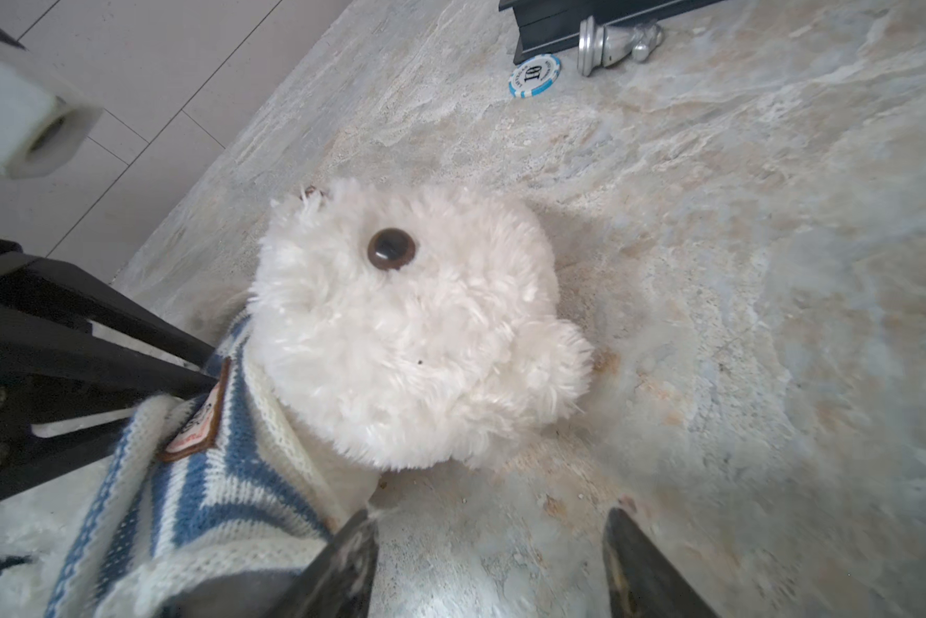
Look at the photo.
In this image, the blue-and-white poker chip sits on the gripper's right.
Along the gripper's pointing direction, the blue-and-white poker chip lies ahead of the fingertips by two hundred fifty-nine millimetres.
